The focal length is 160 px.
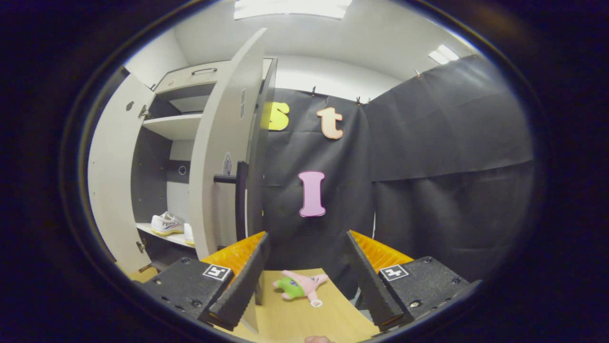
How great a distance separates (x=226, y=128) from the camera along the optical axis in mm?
173

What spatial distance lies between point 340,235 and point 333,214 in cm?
16.9

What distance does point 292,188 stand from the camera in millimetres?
854

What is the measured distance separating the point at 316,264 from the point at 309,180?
620mm

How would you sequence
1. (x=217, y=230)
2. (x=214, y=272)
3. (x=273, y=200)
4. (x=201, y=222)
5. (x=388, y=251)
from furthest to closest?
1. (x=273, y=200)
2. (x=217, y=230)
3. (x=201, y=222)
4. (x=388, y=251)
5. (x=214, y=272)

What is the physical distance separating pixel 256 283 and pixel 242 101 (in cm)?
29.4

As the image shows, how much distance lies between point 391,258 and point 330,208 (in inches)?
32.41

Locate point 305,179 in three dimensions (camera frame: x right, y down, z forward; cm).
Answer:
(-0.1, 2.7, 86.4)

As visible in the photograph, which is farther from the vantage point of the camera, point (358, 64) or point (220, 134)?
point (358, 64)

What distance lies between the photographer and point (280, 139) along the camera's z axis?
35.73 inches

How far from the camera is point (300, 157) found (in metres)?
0.89

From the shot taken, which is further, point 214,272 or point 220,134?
point 220,134

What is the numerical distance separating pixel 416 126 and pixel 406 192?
41.6 centimetres

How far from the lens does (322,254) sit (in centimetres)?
84.3

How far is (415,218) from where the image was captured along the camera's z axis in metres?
0.63

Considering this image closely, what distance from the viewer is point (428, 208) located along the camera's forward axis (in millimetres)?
551

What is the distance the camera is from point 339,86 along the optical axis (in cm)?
113.4

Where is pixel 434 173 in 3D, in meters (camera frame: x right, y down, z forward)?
(0.608, -0.011, 0.532)

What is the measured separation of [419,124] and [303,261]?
1131 millimetres

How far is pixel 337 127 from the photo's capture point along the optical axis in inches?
38.87

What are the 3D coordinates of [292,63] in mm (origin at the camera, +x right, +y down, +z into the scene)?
(-134, -1257, 1128)

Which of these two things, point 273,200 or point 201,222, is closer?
point 201,222

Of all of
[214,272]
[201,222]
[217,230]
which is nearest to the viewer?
[214,272]
